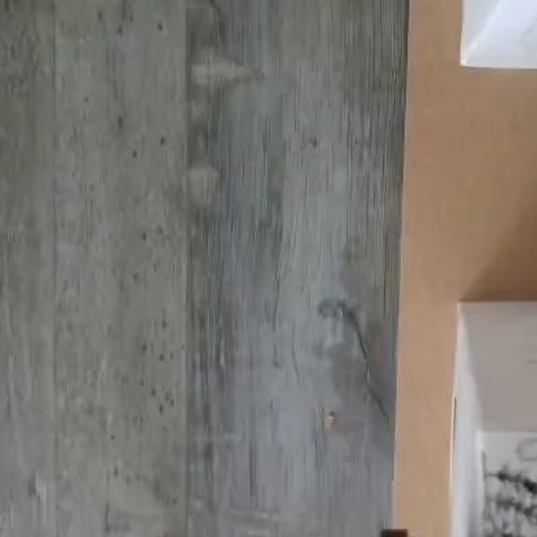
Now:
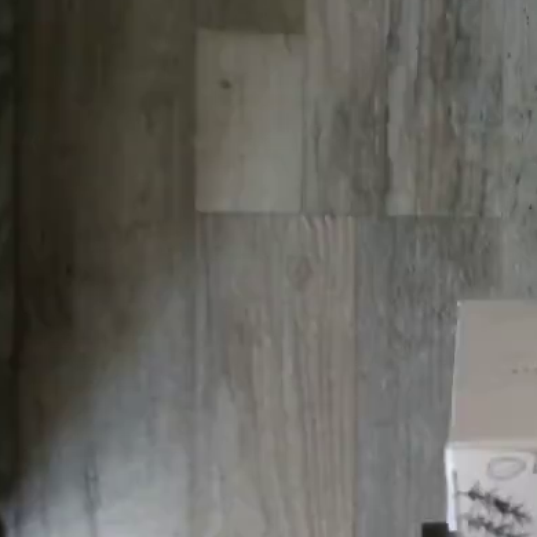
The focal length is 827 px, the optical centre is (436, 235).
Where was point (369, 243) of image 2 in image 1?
out of view
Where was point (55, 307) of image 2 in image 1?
out of view
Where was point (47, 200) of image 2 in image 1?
out of view
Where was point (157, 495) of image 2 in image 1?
out of view
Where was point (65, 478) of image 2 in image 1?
out of view
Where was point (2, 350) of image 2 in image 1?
out of view
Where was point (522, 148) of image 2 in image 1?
out of view
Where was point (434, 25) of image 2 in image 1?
out of view
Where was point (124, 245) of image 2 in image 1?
out of view
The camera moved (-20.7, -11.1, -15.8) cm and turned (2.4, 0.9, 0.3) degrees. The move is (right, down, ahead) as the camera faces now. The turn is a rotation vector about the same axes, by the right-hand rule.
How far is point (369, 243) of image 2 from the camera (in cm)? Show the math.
In image 1: out of view, so can't triangulate
Estimated depth ≈ 50.4 cm
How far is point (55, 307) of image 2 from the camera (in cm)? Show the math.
In image 1: out of view, so can't triangulate
Estimated depth ≈ 48.7 cm
